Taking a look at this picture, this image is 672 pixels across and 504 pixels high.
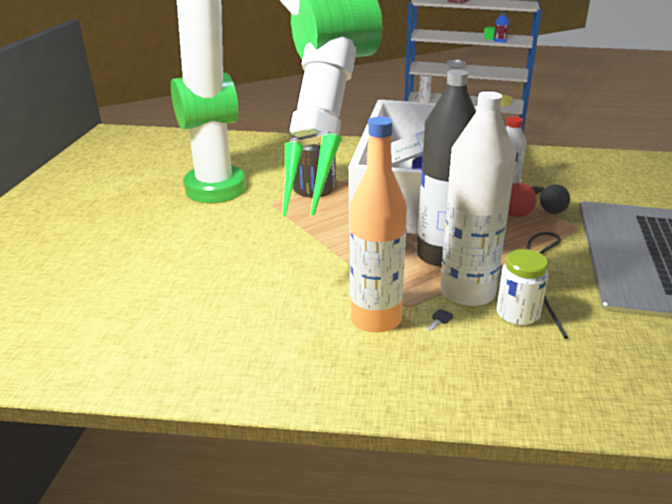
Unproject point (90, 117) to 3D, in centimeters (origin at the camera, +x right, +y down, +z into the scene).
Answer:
(-60.2, -33.1, 158.2)

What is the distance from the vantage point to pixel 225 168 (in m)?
1.24

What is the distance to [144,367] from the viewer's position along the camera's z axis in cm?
83.9

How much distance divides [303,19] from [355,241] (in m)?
0.32

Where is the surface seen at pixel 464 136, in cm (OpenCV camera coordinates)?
(17.4, -15.6, 83.5)

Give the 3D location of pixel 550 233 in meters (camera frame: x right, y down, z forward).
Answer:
(0.388, -0.034, 1.109)

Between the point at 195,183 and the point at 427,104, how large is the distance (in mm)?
531

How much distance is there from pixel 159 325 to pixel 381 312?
0.32 meters

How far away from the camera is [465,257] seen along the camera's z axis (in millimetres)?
896

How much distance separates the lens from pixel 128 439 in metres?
1.62

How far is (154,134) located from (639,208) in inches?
44.03

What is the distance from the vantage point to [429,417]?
0.75 m

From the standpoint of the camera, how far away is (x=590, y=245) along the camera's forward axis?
1.06 m

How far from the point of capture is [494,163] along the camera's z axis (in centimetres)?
81.5

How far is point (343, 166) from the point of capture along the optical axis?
1.39 m

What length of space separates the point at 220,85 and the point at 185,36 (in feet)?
0.36

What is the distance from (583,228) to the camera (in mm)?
1132
